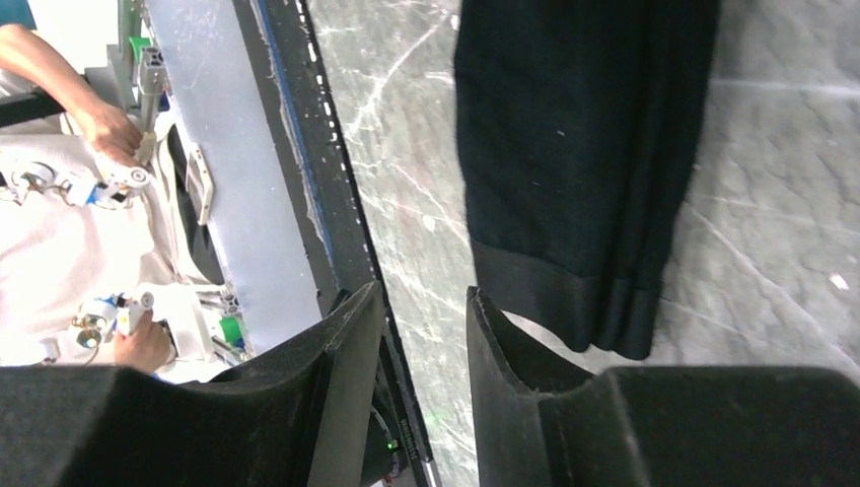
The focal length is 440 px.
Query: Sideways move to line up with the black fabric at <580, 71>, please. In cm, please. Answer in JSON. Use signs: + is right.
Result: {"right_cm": 5.1}
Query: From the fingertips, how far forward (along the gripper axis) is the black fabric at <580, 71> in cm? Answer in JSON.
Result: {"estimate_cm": 4.9}
